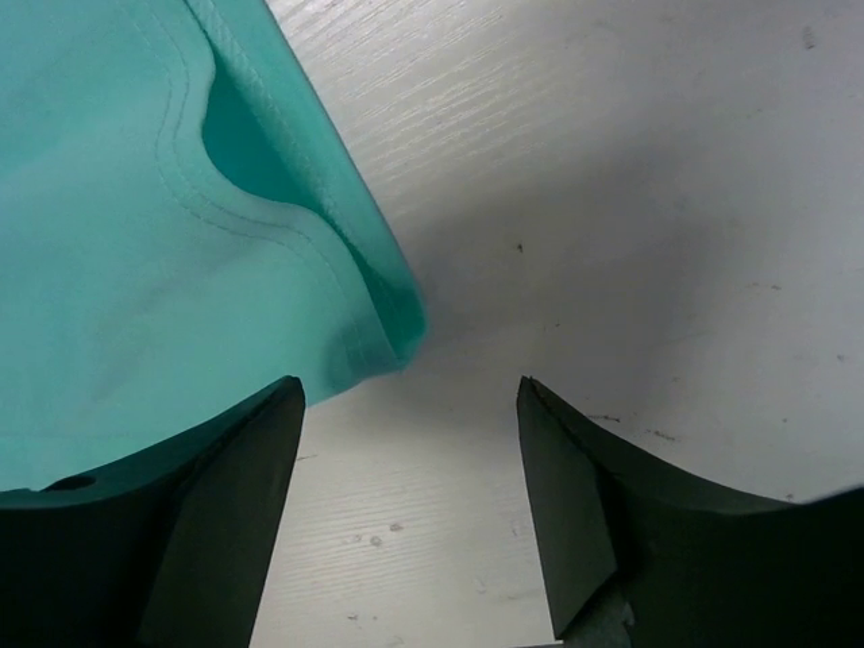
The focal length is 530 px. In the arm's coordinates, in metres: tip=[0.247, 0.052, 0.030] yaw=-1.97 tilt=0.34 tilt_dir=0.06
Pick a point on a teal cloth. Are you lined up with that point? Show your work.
Teal cloth: at (199, 250)
Spot straight below the gripper: (424, 346)
Offset right in the image ~ -0.068 m
Offset up in the image ~ 0.029 m
Image right, in the arm's axes = (cos(yaw), sin(yaw)) = (cos(-1.97), sin(-1.97)) = (-0.389, -0.921)
Image up, in the arm's axes = (-sin(yaw), cos(yaw)) = (0.921, -0.389)
Move = offset right * image right + offset up * image up = -0.068 * (-0.389, -0.921) + 0.029 * (0.921, -0.389) = (0.053, 0.051) m
Goal = tip + move = (0.247, 0.052) + (0.053, 0.051) = (0.300, 0.103) m
Distance to move = sqrt(0.053**2 + 0.051**2) = 0.074 m
Lined up (within 0.02 m)? 0.074 >= 0.02, so no
